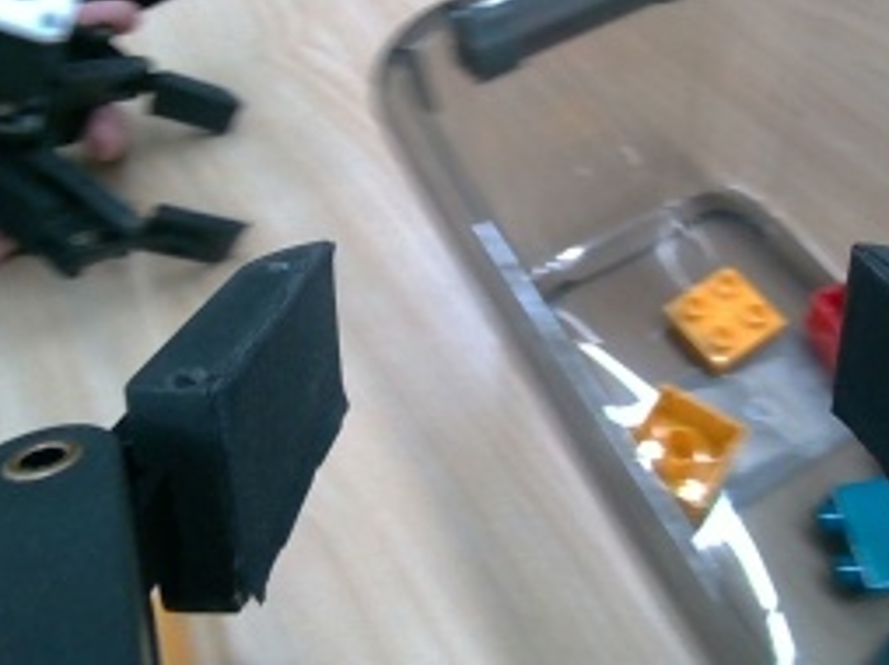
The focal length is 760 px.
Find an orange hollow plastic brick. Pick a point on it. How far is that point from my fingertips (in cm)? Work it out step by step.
Where the fingertips would meet: pixel (586, 289), depth ≈ 11.2 cm
Orange hollow plastic brick: pixel (726, 320), depth ≈ 28.5 cm
Forward = object depth - fingertip depth = 28.5 - 11.2 = 17.3 cm
Right of the fingertips ≈ 6.6 cm
Down from the fingertips ≈ 2.2 cm
Total distance = √(forward² + right² + down²) = √(17.3² + 6.6² + 2.2²) = 18.6 cm
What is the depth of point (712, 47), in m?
0.281
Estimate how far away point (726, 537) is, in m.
0.253
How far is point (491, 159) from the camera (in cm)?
26.8
